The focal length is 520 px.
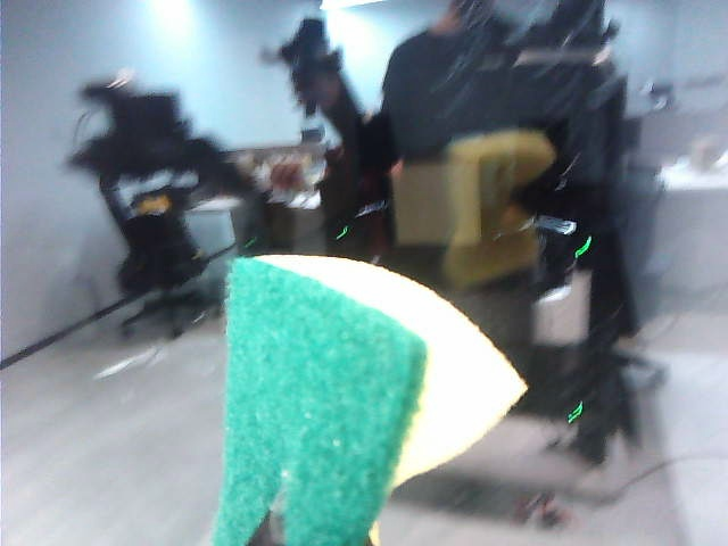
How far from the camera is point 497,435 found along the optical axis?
99.1cm

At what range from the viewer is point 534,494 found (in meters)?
0.864

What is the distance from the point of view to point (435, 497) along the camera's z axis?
882 millimetres

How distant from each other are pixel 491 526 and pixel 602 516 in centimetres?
17.3

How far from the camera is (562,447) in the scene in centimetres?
94.2

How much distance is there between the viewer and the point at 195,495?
0.961 metres

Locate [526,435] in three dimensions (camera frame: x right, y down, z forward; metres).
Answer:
(0.294, 0.310, 0.982)

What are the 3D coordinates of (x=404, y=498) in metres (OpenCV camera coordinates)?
(0.058, 0.390, 0.890)

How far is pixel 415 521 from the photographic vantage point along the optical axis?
84.2cm

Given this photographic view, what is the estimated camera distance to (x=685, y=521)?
2.583 ft

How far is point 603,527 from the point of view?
2.604 ft

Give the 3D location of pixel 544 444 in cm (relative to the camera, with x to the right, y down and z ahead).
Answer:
(31.9, 31.7, 95.4)

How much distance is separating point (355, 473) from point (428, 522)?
852 mm

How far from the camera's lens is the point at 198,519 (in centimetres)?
90.1
